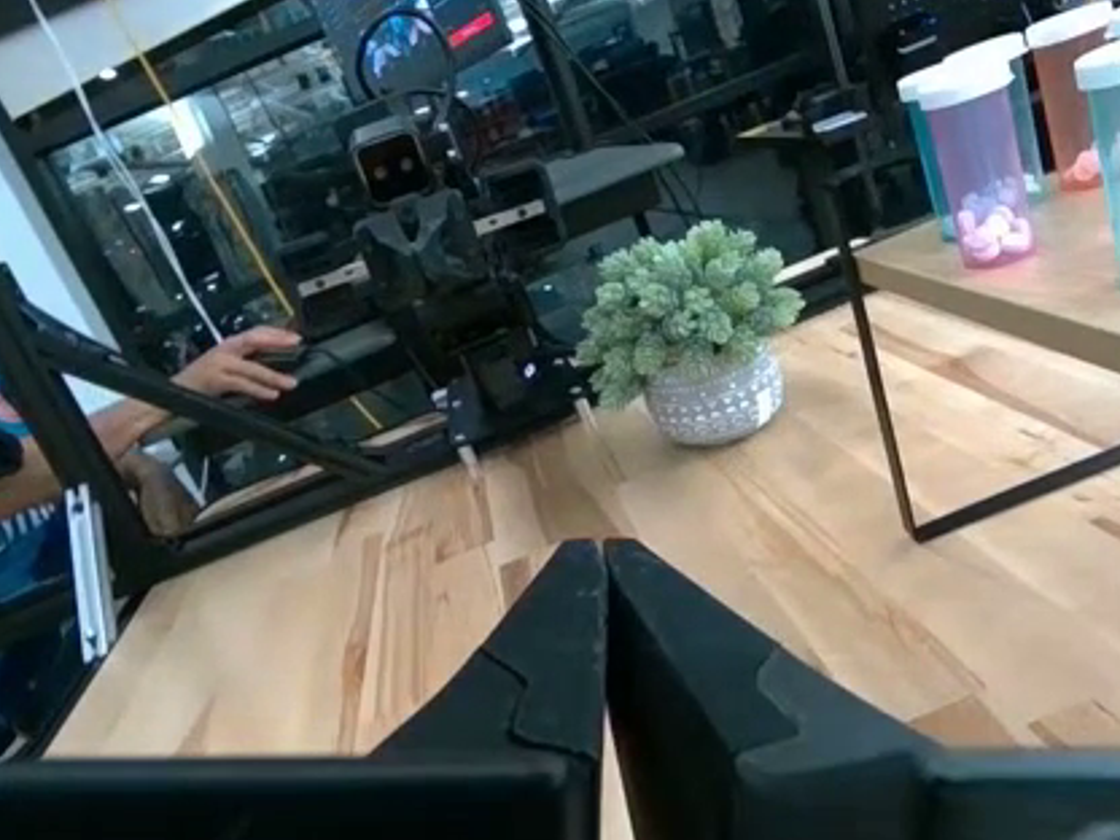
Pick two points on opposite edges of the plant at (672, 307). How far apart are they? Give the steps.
Actual size ≈ 12.7 cm
Endpoints: (588, 337), (776, 272)
Size in pixels = √((776 − 588)² + (337 − 272)²) = 199 px
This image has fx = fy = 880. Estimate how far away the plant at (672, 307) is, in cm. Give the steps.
Distance = focal length × actual size / size in pixels = 880 × 12.7 / 199 = 56.2 cm
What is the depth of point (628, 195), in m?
1.106
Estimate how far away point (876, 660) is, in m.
0.354
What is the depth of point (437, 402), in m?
0.898
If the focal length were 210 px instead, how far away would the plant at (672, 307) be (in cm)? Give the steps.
Distance = focal length × actual size / size in pixels = 210 × 12.7 / 199 = 13.4 cm
